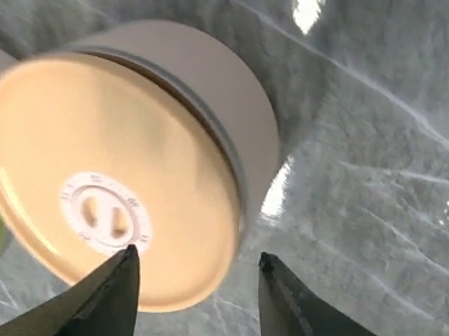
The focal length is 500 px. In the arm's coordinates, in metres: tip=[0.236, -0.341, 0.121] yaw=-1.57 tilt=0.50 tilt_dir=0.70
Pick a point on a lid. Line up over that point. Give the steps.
Lid: at (96, 164)
Spot straight below the gripper: (234, 209)
Gap right in the image ≈ -0.056 m
Gap up in the image ≈ 0.008 m
Image right, in the arm's axes = (cos(yaw), sin(yaw)) = (cos(-1.57), sin(-1.57)) = (0.001, -1.000)
Image up, in the arm's axes = (-sin(yaw), cos(yaw)) = (1.000, 0.001)
Move = gap right * image right + gap up * image up = -0.056 * (0.001, -1.000) + 0.008 * (1.000, 0.001) = (0.008, 0.056) m
Target = tip + move = (0.236, -0.341) + (0.008, 0.056) = (0.244, -0.285) m
Distance to move = sqrt(0.008^2 + 0.056^2) = 0.057 m
Already lined up (within 0.02 m)? 0.057 >= 0.02, so no
